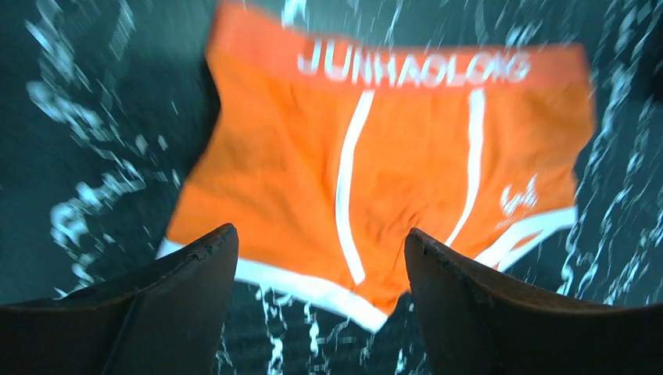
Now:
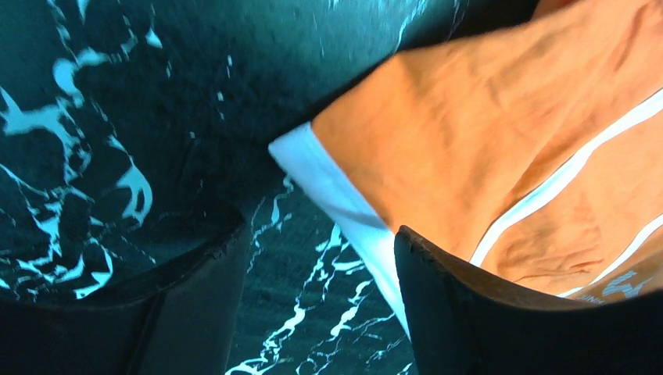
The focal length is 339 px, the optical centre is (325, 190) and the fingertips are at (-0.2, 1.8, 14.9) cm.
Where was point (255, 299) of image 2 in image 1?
[240, 344]
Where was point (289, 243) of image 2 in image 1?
[237, 301]
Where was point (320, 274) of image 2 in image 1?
[271, 313]
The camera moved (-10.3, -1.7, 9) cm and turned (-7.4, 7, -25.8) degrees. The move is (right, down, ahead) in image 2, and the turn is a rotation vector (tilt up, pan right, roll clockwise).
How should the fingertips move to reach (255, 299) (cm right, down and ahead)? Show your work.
In image 1: (240, 344)
Lens distortion: small
Corrected for the turn = (240, 344) rotated by (7.4, -7, 25.8) degrees = (150, 240)
Disparity in x = 150 − 255 = -105 px
Pixels from centre = 150 − 325 = -175 px
Depth = (focal length × move right − pixels from centre × move ahead) / disparity = (339 × (-10.3) − (-175) × 9) / (-105) = (-3491.7 − (-1575)) / (-105) = -1916.7 / (-105) = 18.3 cm
Right of the camera = (x − centre x) × depth / focal length = (255 − 325) × 18.3 / 339 = -3.8 cm
Down from the camera = (y − centre y) × depth / focal length = (299 − 190) × 18.3 / 339 = 5.9 cm
From the fingertips = (right, down, depth) − fingertips = (-3.8, 5.9, 18.3) − (-0.2, 1.8, 14.9) = (-3.6, 4.1, 3.4) cm
Would the fingertips close on that exact spot? no
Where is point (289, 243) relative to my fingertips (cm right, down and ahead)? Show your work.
In image 1: (237, 301)
Lens distortion: small
Corrected for the turn = (237, 301) rotated by (7.4, -7, 25.8) degrees = (164, 201)
Disparity in x = 164 − 289 = -125 px
Pixels from centre = 164 − 325 = -161 px
Depth = (focal length × move right − pixels from centre × move ahead) / disparity = (339 × (-10.3) − (-161) × 9) / (-125) = (-3491.7 − (-1449)) / (-125) = -2042.7 / (-125) = 16.3 cm
Right of the camera = (x − centre x) × depth / focal length = (289 − 325) × 16.3 / 339 = -1.7 cm
Down from the camera = (y − centre y) × depth / focal length = (243 − 190) × 16.3 / 339 = 2.5 cm
From the fingertips = (right, down, depth) − fingertips = (-1.7, 2.5, 16.3) − (-0.2, 1.8, 14.9) = (-1.5, 0.7, 1.4) cm
Would the fingertips close on that exact spot? maybe
